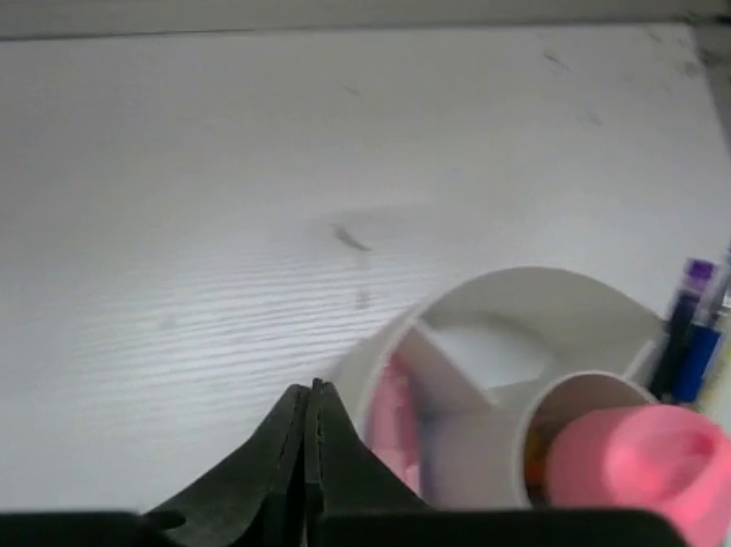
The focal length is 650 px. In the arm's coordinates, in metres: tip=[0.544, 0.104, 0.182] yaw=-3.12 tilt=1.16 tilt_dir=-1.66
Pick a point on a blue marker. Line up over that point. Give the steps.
Blue marker: at (710, 326)
Where the gripper would land: (241, 446)
Offset right in the picture ~ 0.157 m
Offset up in the picture ~ 0.035 m
Picture right, in the arm's axes = (cos(yaw), sin(yaw)) = (cos(-3.12), sin(-3.12)) = (-1.000, -0.022)
Picture up, in the arm's axes = (-sin(yaw), cos(yaw)) = (0.022, -1.000)
Move = offset right * picture right + offset up * picture up = 0.157 * (-1.000, -0.022) + 0.035 * (0.022, -1.000) = (-0.156, -0.038) m
Goal = tip + move = (0.544, 0.104) + (-0.156, -0.038) = (0.388, 0.066) m
Length of the move = sqrt((-0.156)**2 + (-0.038)**2) = 0.161 m
Lined up already (within 0.02 m)? 0.161 >= 0.02, so no
